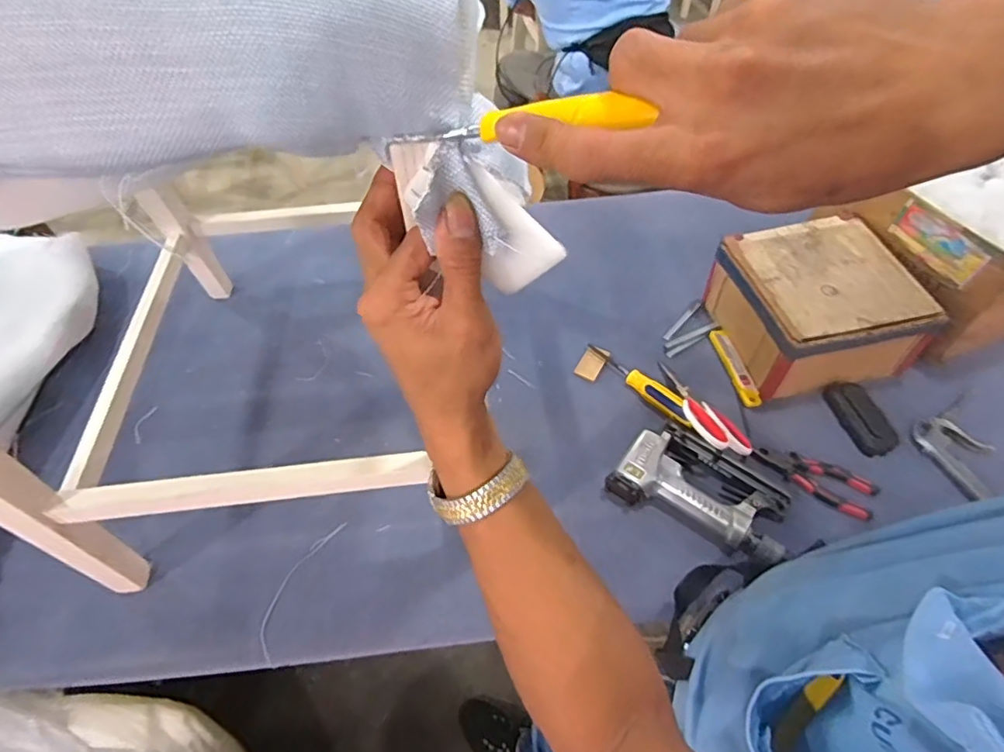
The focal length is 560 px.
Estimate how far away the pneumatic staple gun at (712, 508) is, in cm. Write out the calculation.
Edge pixels: (609, 473), (787, 553)
Physical span ~ 24.7 cm
Span in pixels = sqrt((787 - 609)**2 + (553 - 473)**2) = 195 px
Depth = focal length * physical span / span in pixels = 560 * 24.7 / 195 = 70.9 cm
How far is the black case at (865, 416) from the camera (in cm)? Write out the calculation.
Edge pixels: (834, 383), (887, 454)
Physical span ~ 12.2 cm
Span in pixels = sqrt((887 - 834)**2 + (454 - 383)**2) = 89 px
Depth = focal length * physical span / span in pixels = 560 * 12.2 / 89 = 76.8 cm
